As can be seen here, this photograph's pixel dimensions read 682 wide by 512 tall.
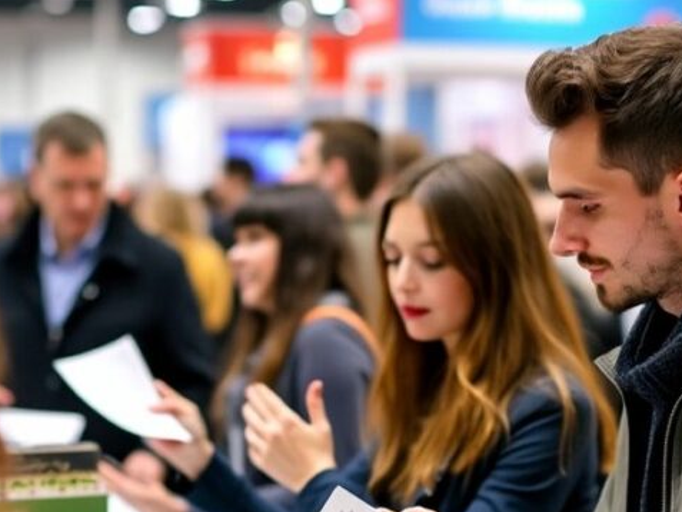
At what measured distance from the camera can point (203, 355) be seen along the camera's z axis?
4.95m

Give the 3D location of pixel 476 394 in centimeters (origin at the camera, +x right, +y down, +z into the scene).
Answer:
(22, 22, 259)

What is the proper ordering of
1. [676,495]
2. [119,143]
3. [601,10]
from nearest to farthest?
[676,495], [601,10], [119,143]

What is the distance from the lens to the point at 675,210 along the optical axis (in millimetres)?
1910

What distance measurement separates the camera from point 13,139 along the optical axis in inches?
896

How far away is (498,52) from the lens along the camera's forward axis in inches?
336

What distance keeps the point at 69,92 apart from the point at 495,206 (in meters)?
21.7

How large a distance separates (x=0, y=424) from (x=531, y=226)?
1.54m

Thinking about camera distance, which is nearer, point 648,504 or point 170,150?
point 648,504

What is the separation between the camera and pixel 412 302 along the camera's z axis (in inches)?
108

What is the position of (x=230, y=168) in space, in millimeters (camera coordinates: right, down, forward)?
(-611, -486, 9077)

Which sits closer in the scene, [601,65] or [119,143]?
[601,65]

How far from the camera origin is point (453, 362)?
8.78 feet

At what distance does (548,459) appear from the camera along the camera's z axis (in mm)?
2517

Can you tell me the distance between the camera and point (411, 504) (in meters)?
2.62

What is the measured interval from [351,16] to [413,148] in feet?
54.2

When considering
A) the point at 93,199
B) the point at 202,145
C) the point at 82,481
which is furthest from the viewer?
the point at 202,145

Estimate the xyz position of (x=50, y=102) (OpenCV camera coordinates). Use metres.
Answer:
(-4.24, -2.24, 23.88)

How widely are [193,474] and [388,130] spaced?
15.7 ft

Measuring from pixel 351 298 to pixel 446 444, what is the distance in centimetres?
151

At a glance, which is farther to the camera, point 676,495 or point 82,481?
point 82,481

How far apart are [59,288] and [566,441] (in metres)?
2.75

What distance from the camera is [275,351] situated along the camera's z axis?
3825mm
